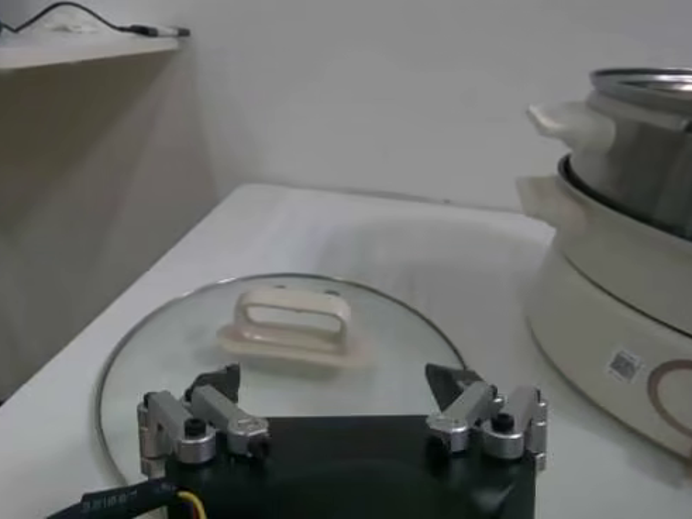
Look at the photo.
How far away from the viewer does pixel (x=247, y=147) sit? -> Depth: 74 centimetres.
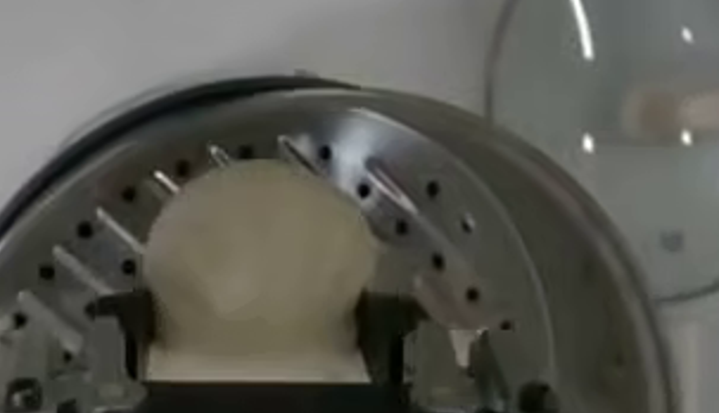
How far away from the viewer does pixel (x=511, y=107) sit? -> Depth: 53 centimetres.
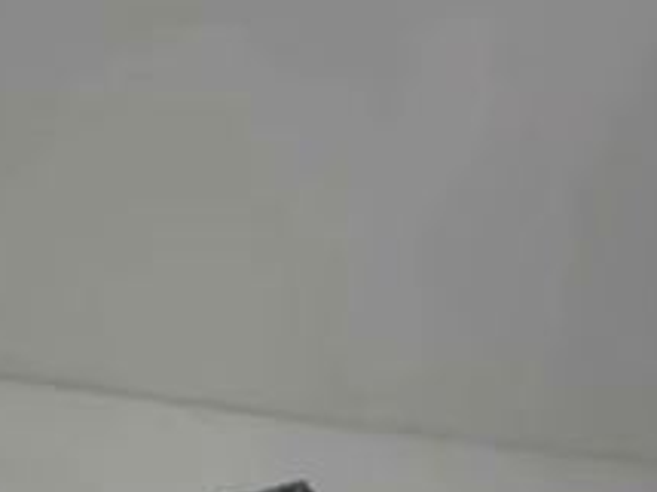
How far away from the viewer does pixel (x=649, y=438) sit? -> Depth: 66 centimetres.
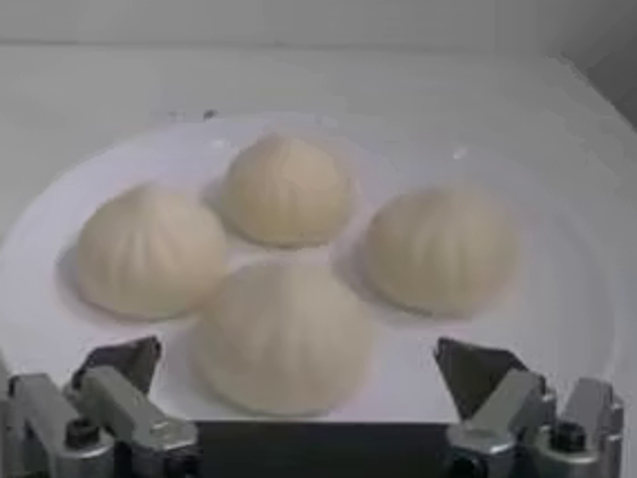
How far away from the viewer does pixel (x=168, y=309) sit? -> Depth: 36 centimetres.
